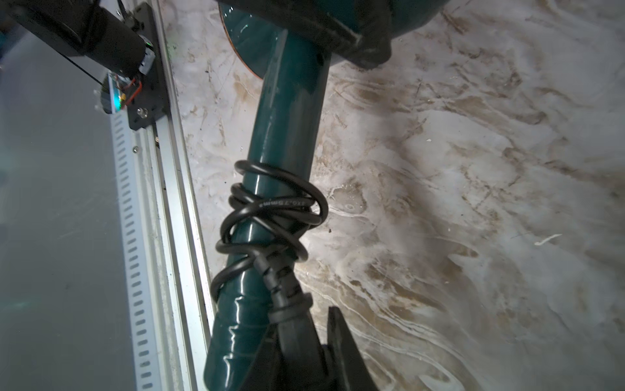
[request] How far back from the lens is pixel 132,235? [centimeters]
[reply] 29.9
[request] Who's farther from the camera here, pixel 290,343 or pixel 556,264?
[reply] pixel 556,264
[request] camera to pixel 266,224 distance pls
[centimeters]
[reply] 9.3
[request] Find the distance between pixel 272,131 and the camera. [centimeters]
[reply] 10.0
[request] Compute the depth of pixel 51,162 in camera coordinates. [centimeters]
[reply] 38.8
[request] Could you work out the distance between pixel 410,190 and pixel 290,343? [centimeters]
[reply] 17.0
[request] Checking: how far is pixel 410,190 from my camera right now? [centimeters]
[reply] 19.9
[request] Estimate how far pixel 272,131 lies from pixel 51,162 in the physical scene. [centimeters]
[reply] 52.6
